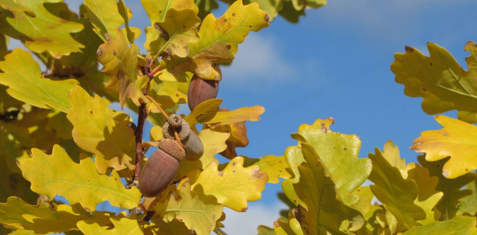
Input: Say the depth of the acorn at pixel x=161, y=168.
Output: around 358 mm
Input: How long would the acorn at pixel x=161, y=168 be if I held it up to a ruler?
Output: around 30 mm
Input: How wide is the tree branch at pixel x=140, y=128, so I know how far to open the claw?
Output: around 4 mm
Input: From this photo, how wide is the acorn at pixel x=161, y=168?
Output: around 15 mm
Input: Measure the tree branch at pixel x=140, y=128 to the acorn at pixel x=161, y=168, straight line.
Output: around 34 mm
